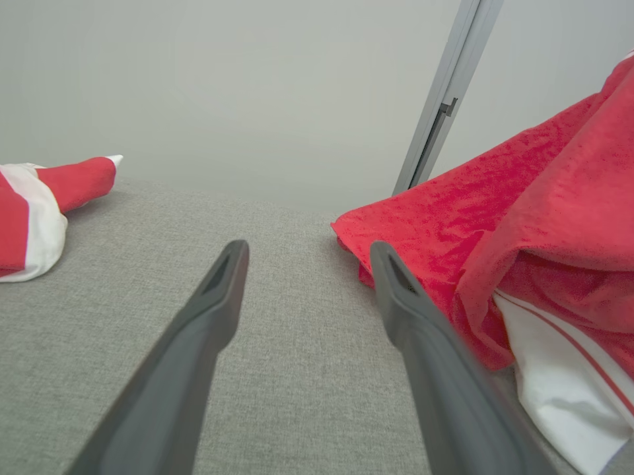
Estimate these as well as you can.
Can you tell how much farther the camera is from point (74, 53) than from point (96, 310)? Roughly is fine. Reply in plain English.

Point (74, 53) sits 14 in further back.

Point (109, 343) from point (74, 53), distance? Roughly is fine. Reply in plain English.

Approximately 24 in.

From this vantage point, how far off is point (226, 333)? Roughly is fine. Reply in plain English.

It's roughly 3 in from the lens.

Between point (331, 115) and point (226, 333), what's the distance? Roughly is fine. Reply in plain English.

It comes to 24 in.

